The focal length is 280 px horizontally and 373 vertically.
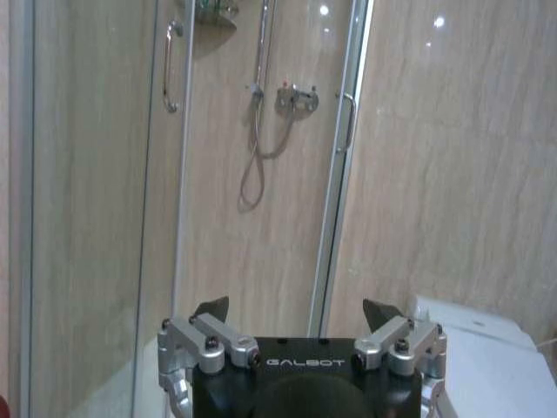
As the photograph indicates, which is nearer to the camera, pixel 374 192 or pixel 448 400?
pixel 448 400

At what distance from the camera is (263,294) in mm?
1516

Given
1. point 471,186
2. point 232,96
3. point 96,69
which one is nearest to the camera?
point 96,69

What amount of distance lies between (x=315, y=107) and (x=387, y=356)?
1.34 meters

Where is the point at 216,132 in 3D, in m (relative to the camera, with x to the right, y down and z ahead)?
(-0.350, -0.305, 1.498)

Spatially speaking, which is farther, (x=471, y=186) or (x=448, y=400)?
(x=471, y=186)

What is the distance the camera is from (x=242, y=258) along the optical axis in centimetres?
152.3

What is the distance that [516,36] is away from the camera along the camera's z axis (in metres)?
1.20

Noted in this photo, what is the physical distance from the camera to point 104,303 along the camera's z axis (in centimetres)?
87.0

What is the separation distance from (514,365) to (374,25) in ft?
3.78

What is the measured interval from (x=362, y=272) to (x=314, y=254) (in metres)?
0.25

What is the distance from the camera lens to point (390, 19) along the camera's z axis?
129.4 cm

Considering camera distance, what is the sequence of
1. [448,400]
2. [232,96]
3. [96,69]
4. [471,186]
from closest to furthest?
[96,69] < [448,400] < [471,186] < [232,96]

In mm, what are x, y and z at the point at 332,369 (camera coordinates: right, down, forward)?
(24, 58, 137)

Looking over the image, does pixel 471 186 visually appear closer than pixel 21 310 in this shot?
No

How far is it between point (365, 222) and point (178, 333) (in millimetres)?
1329

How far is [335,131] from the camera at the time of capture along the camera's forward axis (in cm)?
101.2

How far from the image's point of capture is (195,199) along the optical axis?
154.8 cm

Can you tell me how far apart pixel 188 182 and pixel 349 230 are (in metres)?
0.87

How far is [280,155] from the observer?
144.9 cm

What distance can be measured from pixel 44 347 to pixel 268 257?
91.8 centimetres

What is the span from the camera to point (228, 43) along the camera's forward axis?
4.766ft

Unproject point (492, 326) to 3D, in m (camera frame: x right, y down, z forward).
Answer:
(0.829, 0.349, 1.119)
